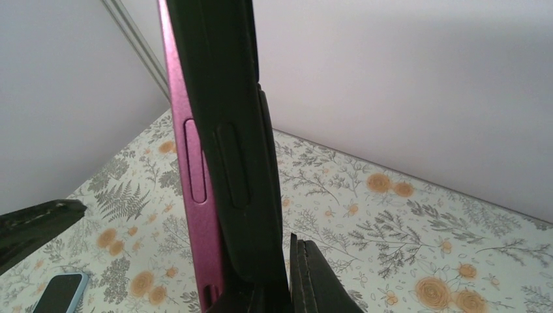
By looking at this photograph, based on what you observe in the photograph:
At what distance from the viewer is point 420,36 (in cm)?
29.8

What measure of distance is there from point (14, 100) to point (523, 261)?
918 millimetres

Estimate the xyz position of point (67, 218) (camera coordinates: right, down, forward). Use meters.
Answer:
(-0.079, 0.022, 0.104)

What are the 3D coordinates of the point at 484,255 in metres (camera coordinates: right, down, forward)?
(0.275, 0.128, 0.369)

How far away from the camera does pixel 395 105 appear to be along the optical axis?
38.6 centimetres

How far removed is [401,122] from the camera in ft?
1.32

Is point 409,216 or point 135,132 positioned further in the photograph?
point 135,132

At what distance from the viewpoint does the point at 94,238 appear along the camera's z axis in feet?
1.82

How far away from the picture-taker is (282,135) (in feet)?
2.00

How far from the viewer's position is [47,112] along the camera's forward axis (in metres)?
0.62

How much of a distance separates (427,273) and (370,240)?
0.08 metres

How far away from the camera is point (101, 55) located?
0.67 meters

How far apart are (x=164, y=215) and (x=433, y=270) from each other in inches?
18.38

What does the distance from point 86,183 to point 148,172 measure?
6.72 inches

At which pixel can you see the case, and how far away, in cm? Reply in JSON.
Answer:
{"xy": [228, 78], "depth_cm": 4.6}

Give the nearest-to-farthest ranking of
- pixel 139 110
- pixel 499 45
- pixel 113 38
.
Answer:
1. pixel 499 45
2. pixel 113 38
3. pixel 139 110

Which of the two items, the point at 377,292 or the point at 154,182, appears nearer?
the point at 377,292

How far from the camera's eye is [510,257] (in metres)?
0.36
